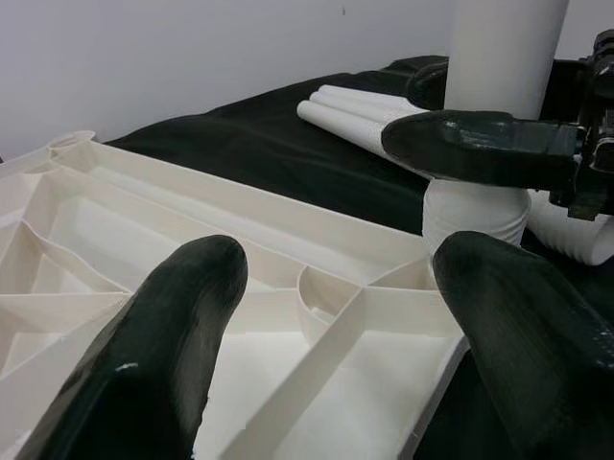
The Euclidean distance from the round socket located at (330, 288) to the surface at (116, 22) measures 44.5 cm.
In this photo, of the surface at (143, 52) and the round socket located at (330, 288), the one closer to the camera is the round socket located at (330, 288).
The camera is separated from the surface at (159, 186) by 40.2 cm.
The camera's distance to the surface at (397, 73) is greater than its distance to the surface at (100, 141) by 18.2 cm.
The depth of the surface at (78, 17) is 43.4 cm.
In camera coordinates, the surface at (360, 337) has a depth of 20.2 cm.
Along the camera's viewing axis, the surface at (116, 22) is 45.6 cm out.
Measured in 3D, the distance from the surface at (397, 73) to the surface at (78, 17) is 47.9 cm.
